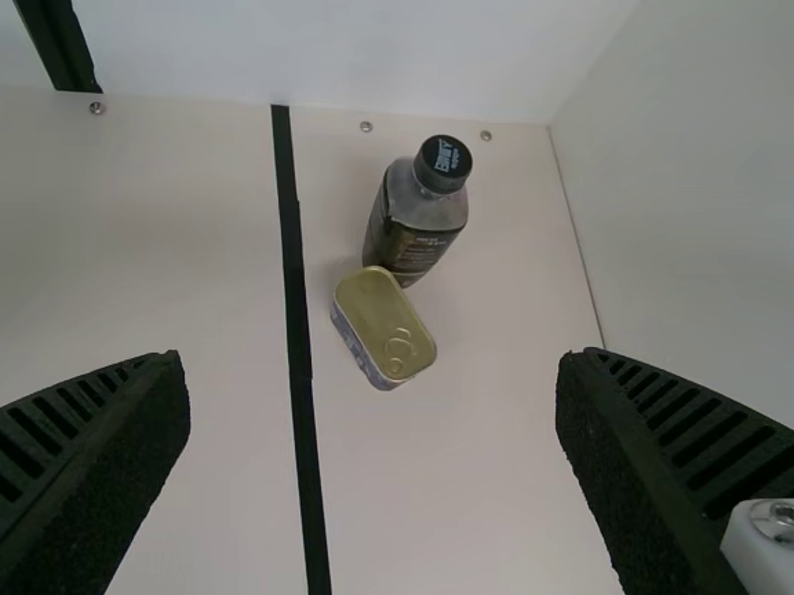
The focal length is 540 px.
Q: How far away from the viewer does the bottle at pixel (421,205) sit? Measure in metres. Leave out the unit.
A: 0.402
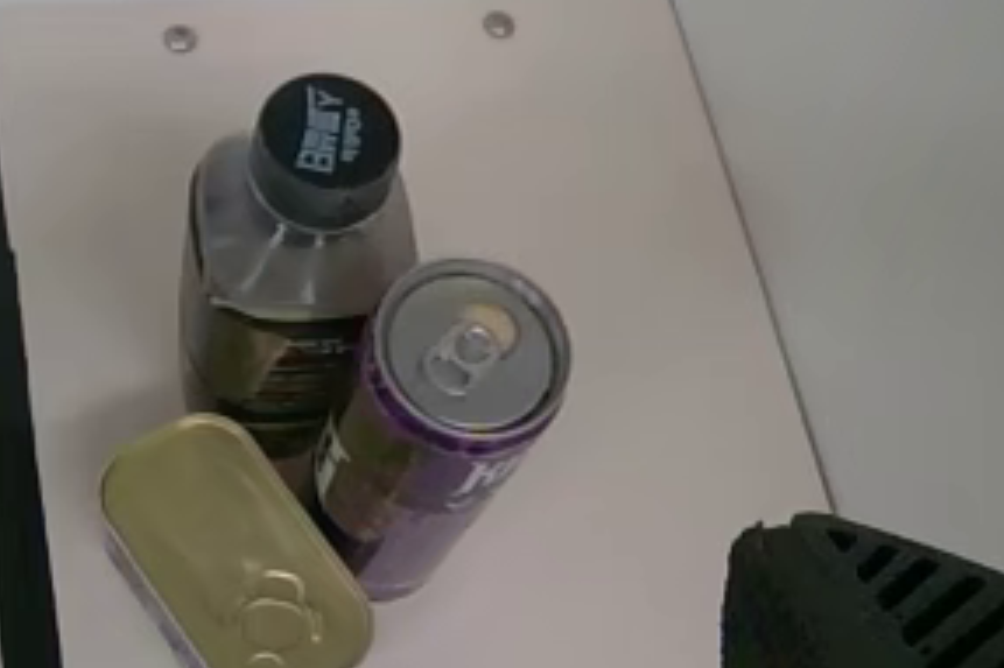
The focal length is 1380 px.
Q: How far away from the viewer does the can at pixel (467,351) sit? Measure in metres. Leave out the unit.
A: 0.369
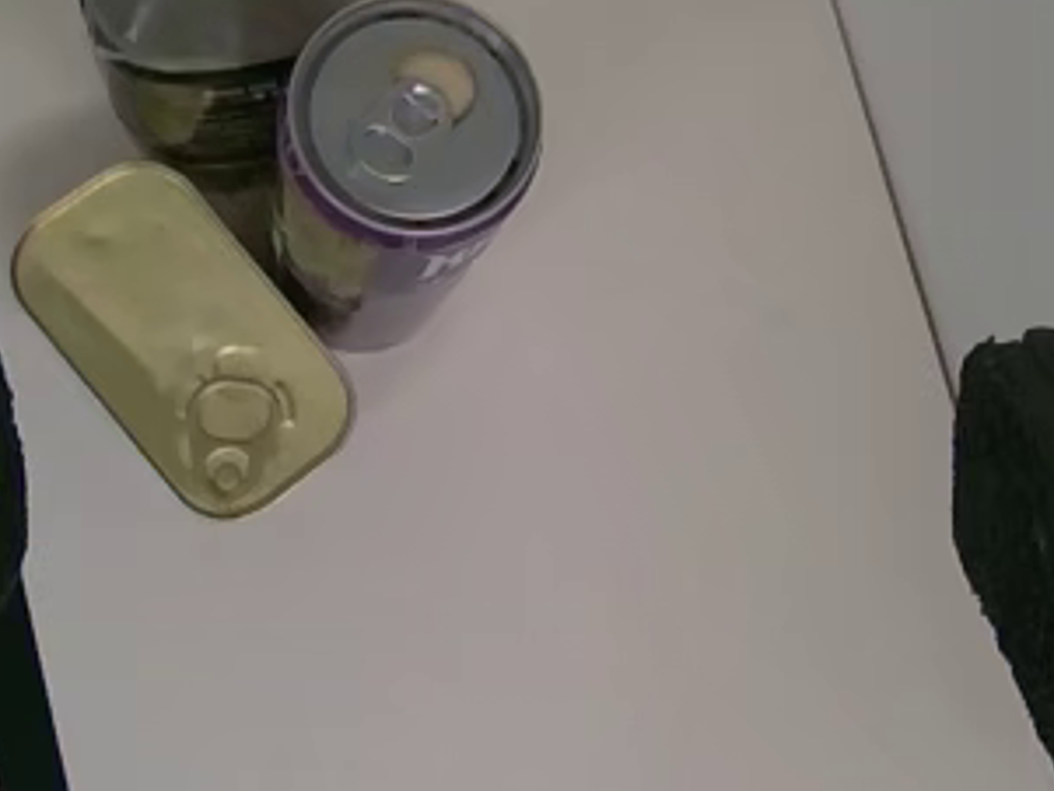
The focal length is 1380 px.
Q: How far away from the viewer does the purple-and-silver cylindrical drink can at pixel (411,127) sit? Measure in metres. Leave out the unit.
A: 0.293
